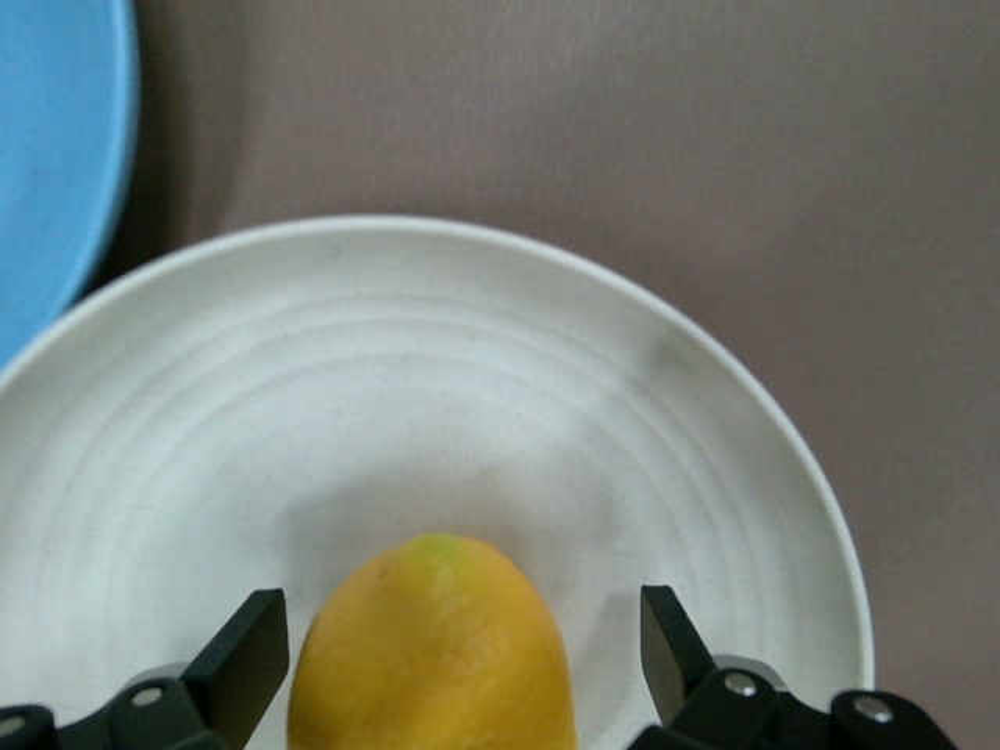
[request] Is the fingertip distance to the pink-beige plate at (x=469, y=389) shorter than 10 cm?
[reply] yes
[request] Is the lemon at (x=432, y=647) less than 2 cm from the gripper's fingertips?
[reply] no
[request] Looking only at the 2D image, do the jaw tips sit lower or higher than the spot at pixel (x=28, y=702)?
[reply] higher
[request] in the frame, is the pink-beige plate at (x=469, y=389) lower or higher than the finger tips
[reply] higher
